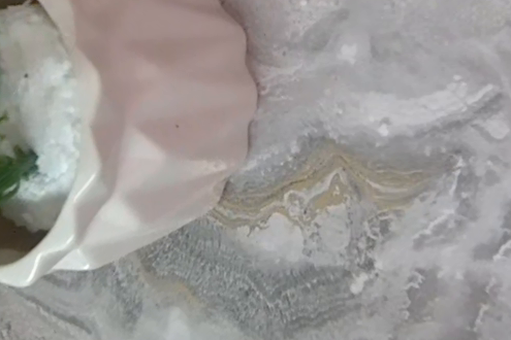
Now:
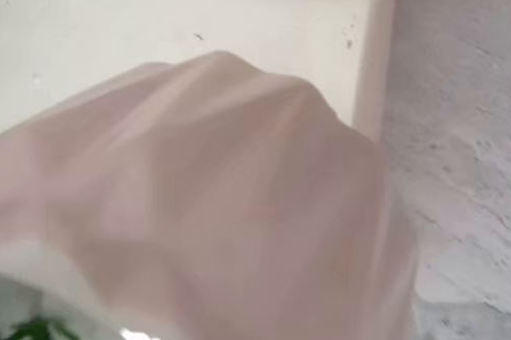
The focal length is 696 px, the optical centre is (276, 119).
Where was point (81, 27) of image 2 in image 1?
out of view
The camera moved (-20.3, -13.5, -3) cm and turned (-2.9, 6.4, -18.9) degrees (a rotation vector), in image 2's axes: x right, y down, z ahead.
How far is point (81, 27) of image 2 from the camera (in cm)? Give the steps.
Match in image 1: out of view, so can't triangulate
Estimated depth ≈ 33.6 cm
